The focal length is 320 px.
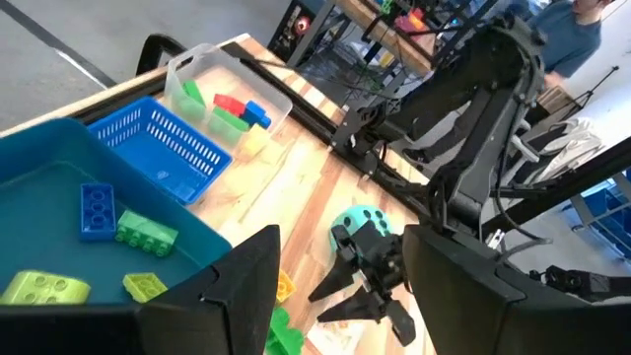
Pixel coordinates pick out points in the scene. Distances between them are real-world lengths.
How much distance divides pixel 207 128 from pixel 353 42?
2.75 meters

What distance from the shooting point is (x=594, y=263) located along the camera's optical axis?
366.3 centimetres

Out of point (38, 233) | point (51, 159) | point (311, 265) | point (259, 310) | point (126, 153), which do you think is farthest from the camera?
point (311, 265)

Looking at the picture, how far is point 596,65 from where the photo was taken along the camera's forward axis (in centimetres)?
351.9

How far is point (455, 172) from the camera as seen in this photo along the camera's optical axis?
0.42 meters

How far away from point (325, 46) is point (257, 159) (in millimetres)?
2310

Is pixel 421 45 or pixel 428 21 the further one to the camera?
pixel 428 21

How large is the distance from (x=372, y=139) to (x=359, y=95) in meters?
1.95

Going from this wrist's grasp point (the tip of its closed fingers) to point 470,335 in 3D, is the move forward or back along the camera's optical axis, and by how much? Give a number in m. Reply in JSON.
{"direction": "back", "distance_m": 0.041}

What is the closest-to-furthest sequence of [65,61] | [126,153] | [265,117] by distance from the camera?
[126,153]
[265,117]
[65,61]

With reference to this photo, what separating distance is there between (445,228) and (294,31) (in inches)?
86.73

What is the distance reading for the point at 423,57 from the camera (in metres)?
1.74

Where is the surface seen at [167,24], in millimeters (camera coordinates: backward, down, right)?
(-2075, -1024, -986)

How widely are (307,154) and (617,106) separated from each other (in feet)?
14.16

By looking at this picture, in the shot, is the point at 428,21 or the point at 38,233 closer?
the point at 38,233

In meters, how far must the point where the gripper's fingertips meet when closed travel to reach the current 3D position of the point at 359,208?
0.43

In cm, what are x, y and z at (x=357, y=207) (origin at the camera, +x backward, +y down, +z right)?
(-53.6, 4.6, 6.7)

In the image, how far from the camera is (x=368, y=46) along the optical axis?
3.02m

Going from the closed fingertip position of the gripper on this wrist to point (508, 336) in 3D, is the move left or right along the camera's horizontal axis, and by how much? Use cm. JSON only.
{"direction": "right", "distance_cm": 2.5}

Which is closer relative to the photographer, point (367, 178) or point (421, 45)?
point (367, 178)

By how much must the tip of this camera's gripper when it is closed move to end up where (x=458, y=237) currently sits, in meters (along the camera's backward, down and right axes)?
(-0.273, 0.049, 0.160)

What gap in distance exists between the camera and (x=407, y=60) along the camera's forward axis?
1699 millimetres

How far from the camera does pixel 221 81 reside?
624mm

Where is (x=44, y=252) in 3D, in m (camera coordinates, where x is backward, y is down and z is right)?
(-0.325, 0.075, -0.281)

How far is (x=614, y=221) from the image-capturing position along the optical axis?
3822mm

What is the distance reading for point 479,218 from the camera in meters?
0.42

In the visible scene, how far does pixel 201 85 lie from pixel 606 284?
0.95m
